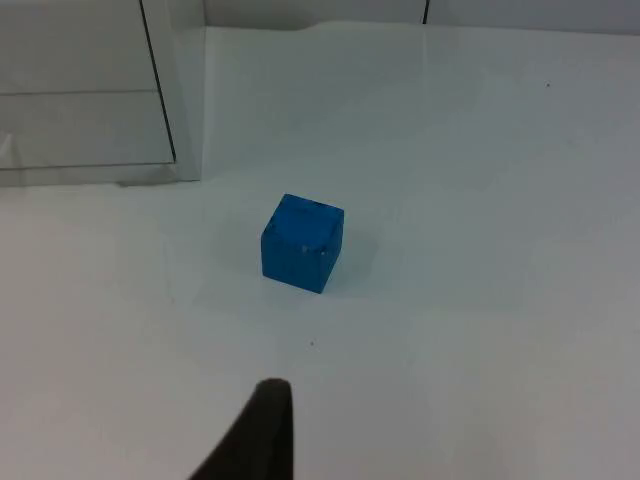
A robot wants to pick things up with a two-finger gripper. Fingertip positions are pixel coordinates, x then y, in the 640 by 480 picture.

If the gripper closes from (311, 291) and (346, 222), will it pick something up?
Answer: Yes

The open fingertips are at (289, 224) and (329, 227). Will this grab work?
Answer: No

